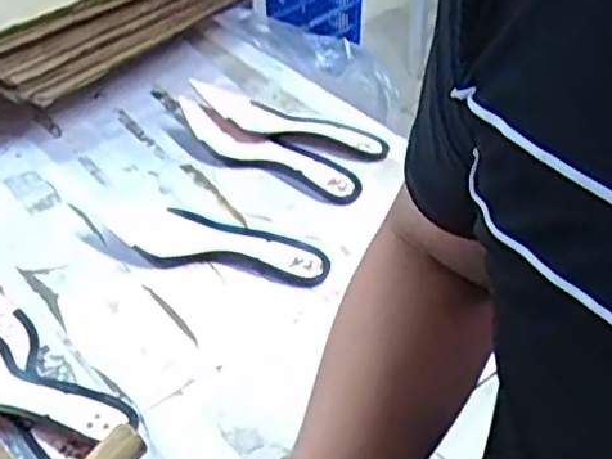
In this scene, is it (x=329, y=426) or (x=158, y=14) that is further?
(x=158, y=14)

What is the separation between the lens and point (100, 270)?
32.77 inches

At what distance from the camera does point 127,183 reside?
940mm

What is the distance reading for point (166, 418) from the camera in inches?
27.62

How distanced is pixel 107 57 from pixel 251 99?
7.30 inches

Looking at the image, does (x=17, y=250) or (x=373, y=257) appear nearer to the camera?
(x=373, y=257)

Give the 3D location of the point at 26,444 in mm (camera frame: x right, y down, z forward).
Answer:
(-230, 176, 672)

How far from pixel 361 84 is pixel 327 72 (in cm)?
7.0

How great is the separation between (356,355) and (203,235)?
0.401m

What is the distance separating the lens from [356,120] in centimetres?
100.7

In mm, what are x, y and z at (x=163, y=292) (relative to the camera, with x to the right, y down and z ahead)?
(-142, 63, 816)

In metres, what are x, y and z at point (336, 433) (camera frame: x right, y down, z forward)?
(0.017, 0.112, 0.449)

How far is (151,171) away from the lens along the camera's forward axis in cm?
95.4

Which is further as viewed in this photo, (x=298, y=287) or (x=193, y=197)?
(x=193, y=197)

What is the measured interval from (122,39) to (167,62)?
150 mm

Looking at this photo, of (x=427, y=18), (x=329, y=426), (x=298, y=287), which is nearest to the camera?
(x=329, y=426)

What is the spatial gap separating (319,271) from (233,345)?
125 mm

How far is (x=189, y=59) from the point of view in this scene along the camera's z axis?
1.211 m

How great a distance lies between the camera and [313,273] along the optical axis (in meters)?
0.820

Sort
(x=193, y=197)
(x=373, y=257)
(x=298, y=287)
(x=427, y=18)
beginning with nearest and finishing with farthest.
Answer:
(x=373, y=257)
(x=298, y=287)
(x=193, y=197)
(x=427, y=18)

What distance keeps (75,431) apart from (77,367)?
0.280ft

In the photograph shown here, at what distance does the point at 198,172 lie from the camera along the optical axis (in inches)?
36.88

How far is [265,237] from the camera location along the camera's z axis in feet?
2.749
